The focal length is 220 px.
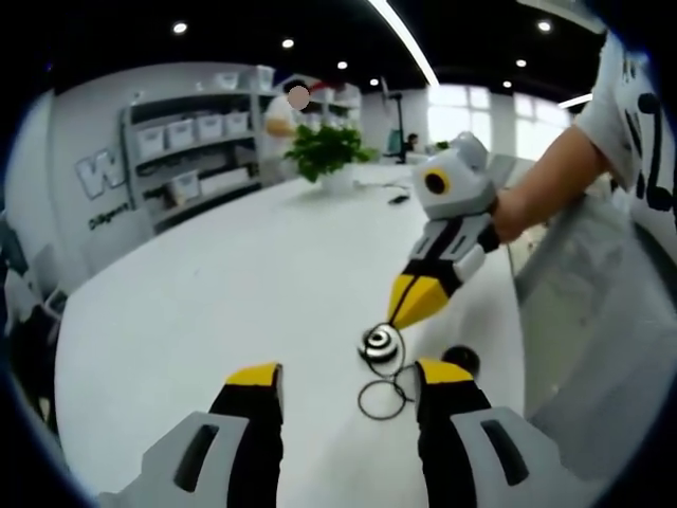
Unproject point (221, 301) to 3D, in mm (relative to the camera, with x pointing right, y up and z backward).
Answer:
(-202, -67, -327)

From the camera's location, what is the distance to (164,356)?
0.711 ft

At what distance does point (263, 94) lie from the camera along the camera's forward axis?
198.1 centimetres

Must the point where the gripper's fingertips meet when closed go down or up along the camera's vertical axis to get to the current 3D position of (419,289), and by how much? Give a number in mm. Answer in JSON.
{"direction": "up", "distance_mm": 35}

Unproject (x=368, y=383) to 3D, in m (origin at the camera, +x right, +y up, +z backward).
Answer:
(0.024, -0.120, -0.194)

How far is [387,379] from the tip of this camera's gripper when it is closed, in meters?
0.107

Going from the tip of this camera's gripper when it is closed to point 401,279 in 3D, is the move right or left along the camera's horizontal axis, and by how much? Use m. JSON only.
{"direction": "right", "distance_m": 0.048}

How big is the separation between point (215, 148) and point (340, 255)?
262.7 centimetres

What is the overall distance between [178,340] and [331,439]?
25.4 cm

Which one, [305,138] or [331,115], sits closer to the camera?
[305,138]

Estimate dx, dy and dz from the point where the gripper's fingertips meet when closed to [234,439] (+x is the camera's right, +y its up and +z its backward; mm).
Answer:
(-37, 4, 70)

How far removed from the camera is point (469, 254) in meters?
0.165

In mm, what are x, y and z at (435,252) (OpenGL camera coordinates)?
(89, 8, -208)

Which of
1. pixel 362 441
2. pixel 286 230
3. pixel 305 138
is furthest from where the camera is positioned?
pixel 305 138

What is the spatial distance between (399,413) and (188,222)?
1.062 metres

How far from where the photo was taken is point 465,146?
175 millimetres

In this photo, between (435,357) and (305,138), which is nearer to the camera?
(435,357)

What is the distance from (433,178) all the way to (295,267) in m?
0.287

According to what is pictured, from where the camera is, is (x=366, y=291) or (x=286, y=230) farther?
(x=286, y=230)

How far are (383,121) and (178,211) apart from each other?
3808 mm

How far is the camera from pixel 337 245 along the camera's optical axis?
471 mm

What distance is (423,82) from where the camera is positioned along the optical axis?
329.8cm

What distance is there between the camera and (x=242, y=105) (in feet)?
6.890

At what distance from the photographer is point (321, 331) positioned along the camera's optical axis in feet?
0.861

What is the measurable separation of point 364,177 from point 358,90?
3722mm

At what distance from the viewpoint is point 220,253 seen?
49.4cm

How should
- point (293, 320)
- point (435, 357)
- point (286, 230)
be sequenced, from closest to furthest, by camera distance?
point (435, 357) < point (293, 320) < point (286, 230)
